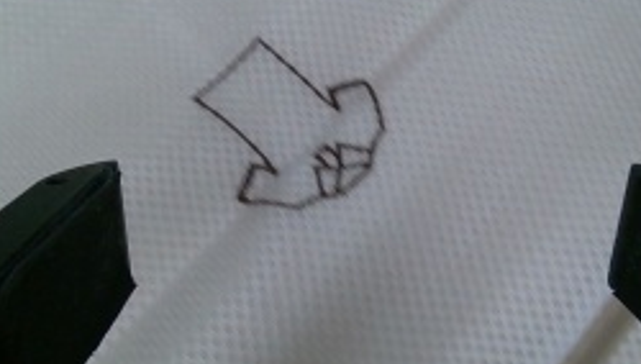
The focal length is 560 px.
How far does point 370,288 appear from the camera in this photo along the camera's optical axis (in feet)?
0.600

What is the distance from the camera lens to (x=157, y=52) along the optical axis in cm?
21.2

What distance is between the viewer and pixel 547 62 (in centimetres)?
20.6

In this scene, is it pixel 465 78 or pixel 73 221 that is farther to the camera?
pixel 465 78

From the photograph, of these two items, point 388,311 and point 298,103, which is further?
point 298,103

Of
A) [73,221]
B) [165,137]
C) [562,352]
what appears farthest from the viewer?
[165,137]

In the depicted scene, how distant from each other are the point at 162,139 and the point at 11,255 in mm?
136

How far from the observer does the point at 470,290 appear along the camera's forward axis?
0.182 m

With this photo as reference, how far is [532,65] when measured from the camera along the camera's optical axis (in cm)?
20.5

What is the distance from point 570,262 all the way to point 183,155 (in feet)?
0.451

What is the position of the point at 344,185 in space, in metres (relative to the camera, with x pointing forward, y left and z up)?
(0.193, -0.009, -0.001)

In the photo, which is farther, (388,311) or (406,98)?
(406,98)

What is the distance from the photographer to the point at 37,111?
20.6 cm

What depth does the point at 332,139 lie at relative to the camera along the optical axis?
199 millimetres

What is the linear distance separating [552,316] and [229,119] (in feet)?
0.423

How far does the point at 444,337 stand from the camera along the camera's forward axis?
0.177 metres

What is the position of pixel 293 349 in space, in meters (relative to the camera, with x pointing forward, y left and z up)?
(0.178, 0.009, -0.054)

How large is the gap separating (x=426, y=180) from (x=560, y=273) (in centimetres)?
5.3

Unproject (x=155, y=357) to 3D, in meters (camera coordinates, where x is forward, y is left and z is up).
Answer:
(0.179, 0.053, -0.056)

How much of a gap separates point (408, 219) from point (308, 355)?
2.19 inches

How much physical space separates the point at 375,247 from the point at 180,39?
0.353ft

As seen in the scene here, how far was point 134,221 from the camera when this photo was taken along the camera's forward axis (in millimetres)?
192

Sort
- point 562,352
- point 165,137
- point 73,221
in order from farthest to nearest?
point 165,137 → point 562,352 → point 73,221
